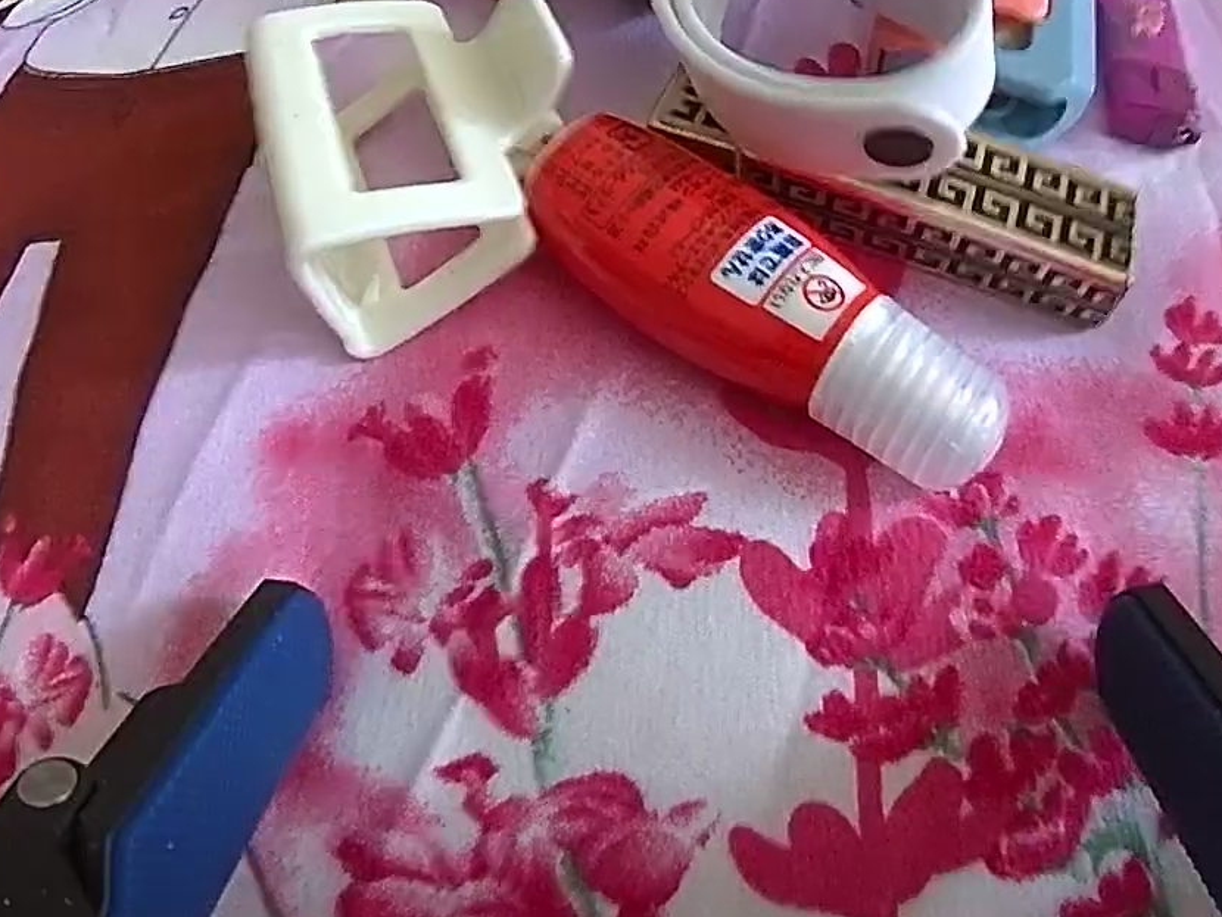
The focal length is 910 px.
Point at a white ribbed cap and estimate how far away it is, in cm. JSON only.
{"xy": [897, 392], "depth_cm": 11.4}
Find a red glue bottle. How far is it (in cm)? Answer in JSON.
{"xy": [651, 227], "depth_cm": 12.2}
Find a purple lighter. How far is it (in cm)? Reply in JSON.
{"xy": [1141, 74], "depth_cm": 15.8}
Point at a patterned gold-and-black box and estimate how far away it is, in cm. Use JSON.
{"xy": [1026, 227], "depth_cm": 13.1}
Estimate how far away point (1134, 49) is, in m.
0.162
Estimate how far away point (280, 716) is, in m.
0.089
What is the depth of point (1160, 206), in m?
0.151
